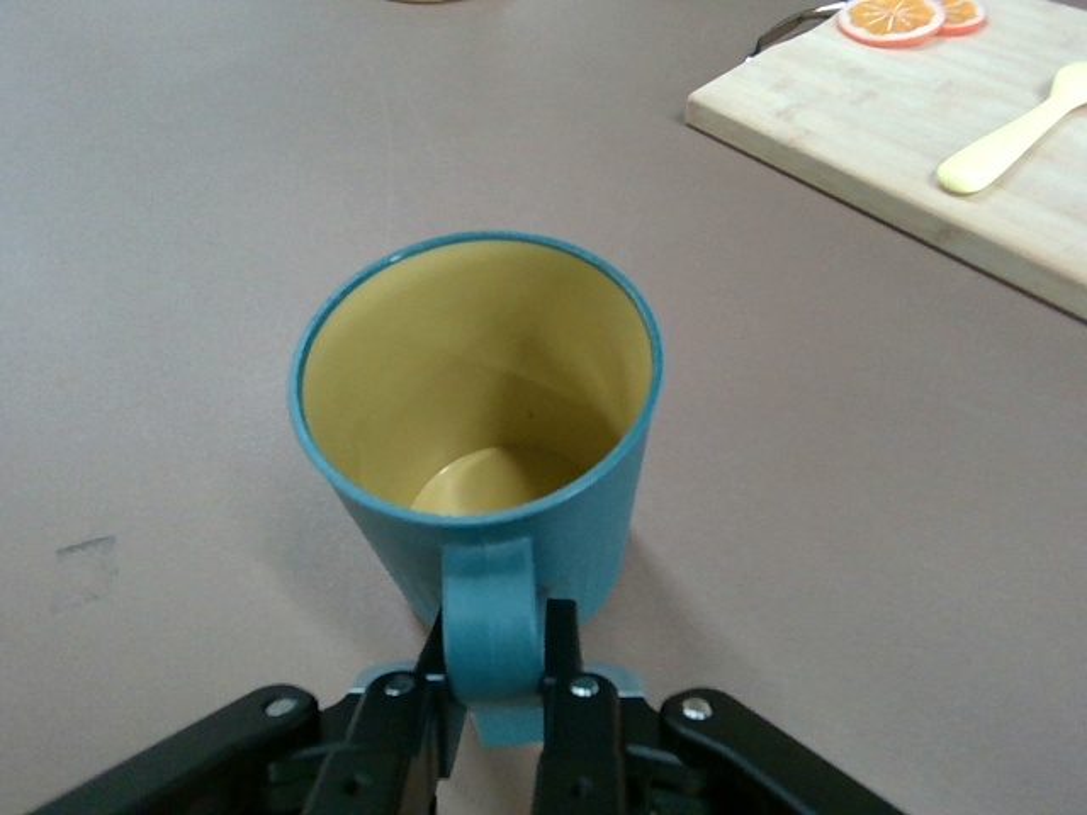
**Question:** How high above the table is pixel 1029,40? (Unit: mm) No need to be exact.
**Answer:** 16 mm

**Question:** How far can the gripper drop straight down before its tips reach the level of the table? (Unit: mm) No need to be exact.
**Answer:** 39 mm

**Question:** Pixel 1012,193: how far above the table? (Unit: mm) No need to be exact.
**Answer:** 16 mm

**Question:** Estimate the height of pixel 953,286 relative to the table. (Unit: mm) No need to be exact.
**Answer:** 0 mm

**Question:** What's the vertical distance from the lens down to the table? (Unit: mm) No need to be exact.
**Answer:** 208 mm

